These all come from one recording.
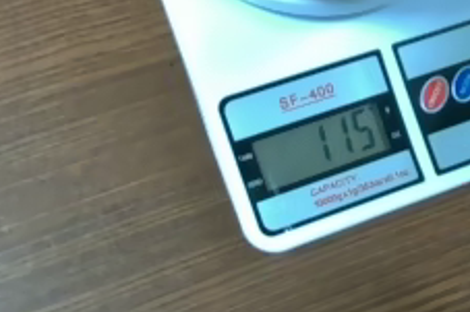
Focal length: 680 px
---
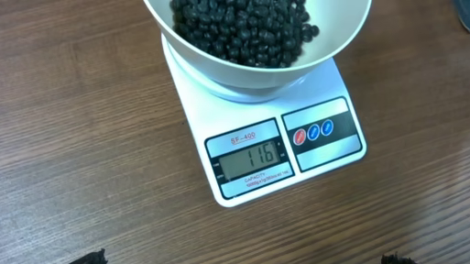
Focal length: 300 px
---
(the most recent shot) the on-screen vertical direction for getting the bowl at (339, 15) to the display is down
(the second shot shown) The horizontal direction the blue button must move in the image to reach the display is left.
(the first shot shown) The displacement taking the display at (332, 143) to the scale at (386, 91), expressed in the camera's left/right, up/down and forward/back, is 2.1 cm right, 2.1 cm up and 0.6 cm forward.
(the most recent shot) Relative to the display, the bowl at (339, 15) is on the right in the image.
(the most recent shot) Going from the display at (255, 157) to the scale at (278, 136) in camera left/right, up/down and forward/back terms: 2.0 cm right, 1.9 cm up and 0.5 cm forward.
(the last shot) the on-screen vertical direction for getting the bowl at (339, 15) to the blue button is down
